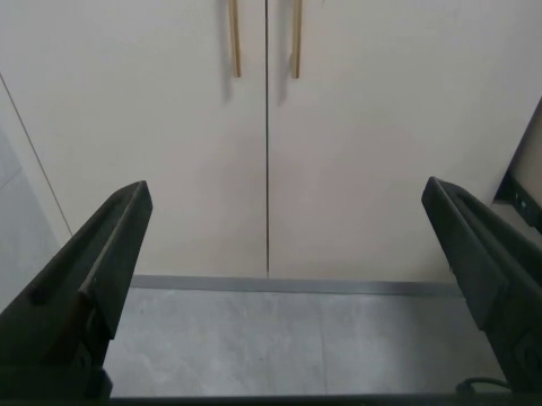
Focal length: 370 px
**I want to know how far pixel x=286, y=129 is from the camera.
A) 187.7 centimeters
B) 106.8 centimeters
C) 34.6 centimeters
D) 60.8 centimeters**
D) 60.8 centimeters

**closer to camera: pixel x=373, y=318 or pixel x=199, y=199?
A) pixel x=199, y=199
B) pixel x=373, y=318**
A) pixel x=199, y=199

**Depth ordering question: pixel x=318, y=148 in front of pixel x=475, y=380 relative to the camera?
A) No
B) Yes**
B) Yes

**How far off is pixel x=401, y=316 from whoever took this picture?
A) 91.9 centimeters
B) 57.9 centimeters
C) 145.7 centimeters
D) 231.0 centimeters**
A) 91.9 centimeters

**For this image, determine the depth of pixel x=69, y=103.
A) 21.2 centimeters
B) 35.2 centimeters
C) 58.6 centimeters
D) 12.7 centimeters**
C) 58.6 centimeters

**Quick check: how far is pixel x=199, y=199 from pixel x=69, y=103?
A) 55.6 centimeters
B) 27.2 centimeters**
B) 27.2 centimeters

